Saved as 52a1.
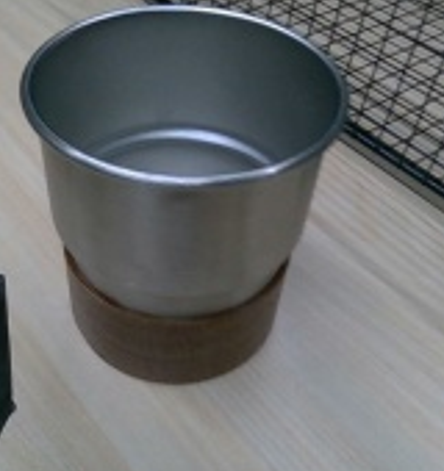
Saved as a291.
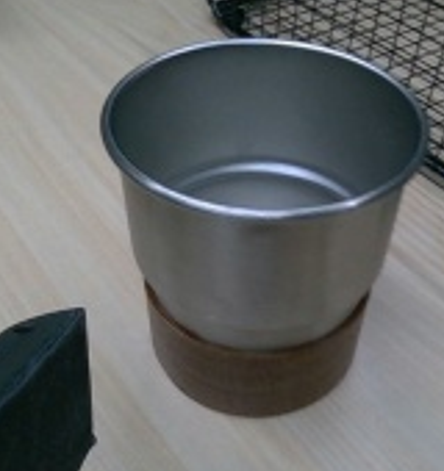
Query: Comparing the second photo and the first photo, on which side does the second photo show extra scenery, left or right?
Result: left
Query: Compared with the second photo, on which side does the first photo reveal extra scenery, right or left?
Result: right
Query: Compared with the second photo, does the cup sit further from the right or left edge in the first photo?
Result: right
